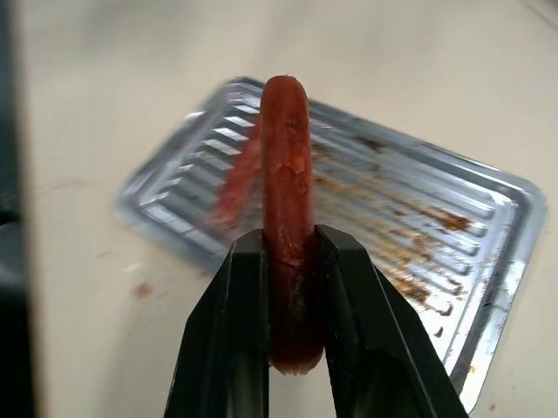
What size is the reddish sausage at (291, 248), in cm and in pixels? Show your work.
Actual size ~ 8.5 cm
Edge pixels: (282, 75), (298, 373)
Size in the image = sqrt((298 - 282)**2 + (373 - 75)**2) = 298 px
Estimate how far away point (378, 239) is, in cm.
19.7
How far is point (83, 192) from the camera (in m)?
0.227
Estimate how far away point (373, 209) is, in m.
0.205
